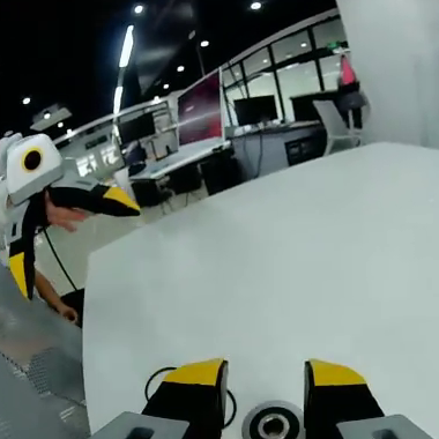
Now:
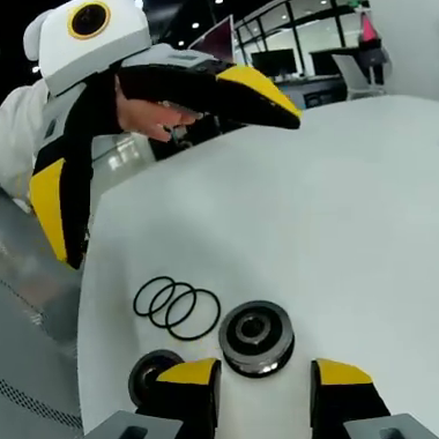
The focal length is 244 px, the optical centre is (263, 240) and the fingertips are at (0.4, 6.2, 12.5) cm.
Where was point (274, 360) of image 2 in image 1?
out of view
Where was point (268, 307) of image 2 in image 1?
[286, 408]
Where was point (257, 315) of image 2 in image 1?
[276, 416]
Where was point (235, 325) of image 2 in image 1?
[257, 423]
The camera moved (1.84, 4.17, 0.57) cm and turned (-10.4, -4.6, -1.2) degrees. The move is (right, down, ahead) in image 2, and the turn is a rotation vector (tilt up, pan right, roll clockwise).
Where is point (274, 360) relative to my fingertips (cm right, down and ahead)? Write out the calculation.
Match in image 1: out of view, so can't triangulate
Depth ≈ 11.5 cm
Right of the camera ≈ 0.6 cm
Down from the camera ≈ 6.2 cm
From the fingertips = (right, down, depth) - fingertips = (0.6, 6.2, 11.5) - (0.4, 6.2, 12.5) = (0.2, 0.0, -1.0) cm
If I closed now, would that point be between the fingertips? yes
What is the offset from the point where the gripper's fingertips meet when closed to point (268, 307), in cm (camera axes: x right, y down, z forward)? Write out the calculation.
Match in image 1: (286, 408)
Lens distortion: too large to triangulate
Depth ≈ 13.5 cm
Right of the camera = (x - centre x) × depth / focal length = (268 - 263) × 13.5 / 244 = 0.3 cm
Down from the camera = (y - centre y) × depth / focal length = (307 - 240) × 13.5 / 244 = 3.7 cm
From the fingertips = (right, down, depth) - fingertips = (0.3, 3.7, 13.5) - (0.4, 6.2, 12.5) = (-0.1, -2.5, 1.0) cm
If I closed now, would that point be between the fingertips? no
